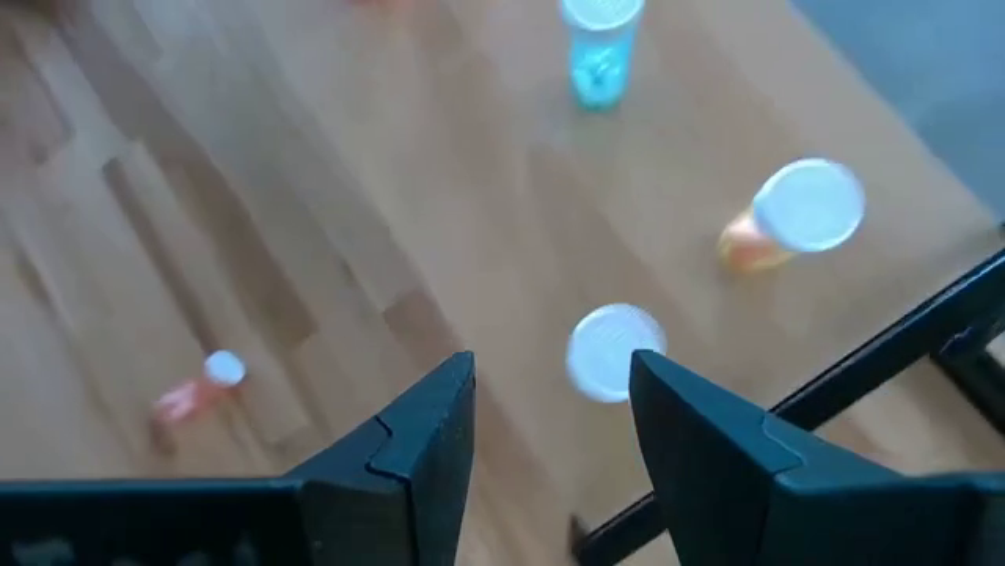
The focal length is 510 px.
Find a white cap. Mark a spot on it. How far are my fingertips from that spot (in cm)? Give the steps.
Where the fingertips would meet: pixel (561, 371), depth ≈ 10.9 cm
White cap: pixel (811, 197), depth ≈ 14.2 cm
Forward = object depth − fingertip depth = 14.2 − 10.9 = 3.3 cm
Right of the fingertips ≈ 7.3 cm
Down from the fingertips ≈ -4.3 cm
Straight-line distance = √(forward² + right² + down²) = √(3.3² + 7.3² + (-4.3)²) = 9.1 cm
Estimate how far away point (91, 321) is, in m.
0.40
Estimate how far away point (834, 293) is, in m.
0.20
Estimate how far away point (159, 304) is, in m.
0.40
